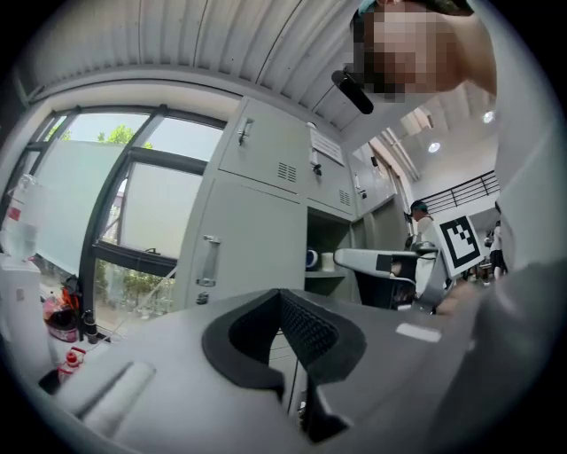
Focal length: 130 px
Would you say the closed door at pixel (238, 238) or the blue cup at pixel (310, 258) is farther from the camera?
The blue cup
How far is pixel (224, 121) from me, looking through this camera (cm)?
122.7 centimetres
distance the blue cup at pixel (310, 258) and the white cup at pixel (328, 262)
Report lengths in cm.
10.6 centimetres
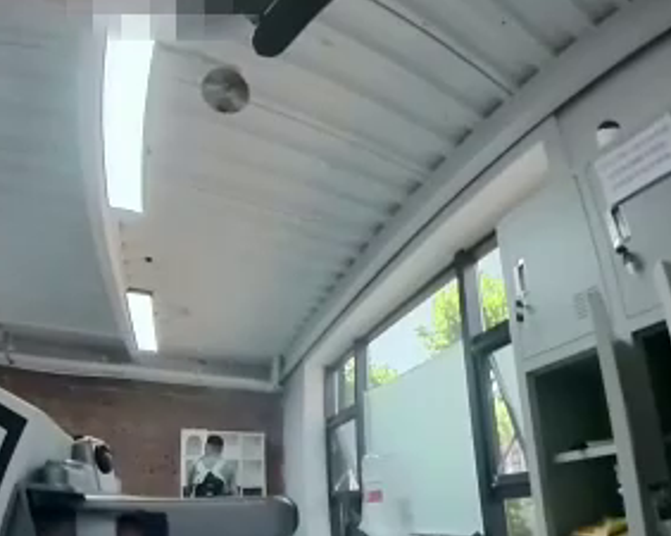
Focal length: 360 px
Would you say pixel (358, 418) or pixel (431, 41) is farther from the camera?
Pixel (358, 418)
How far is pixel (622, 282) from me, looking through this camera (cm)?
56.0 centimetres
distance pixel (358, 418) and pixel (370, 527)
Report lengths in cm.
185.3 centimetres
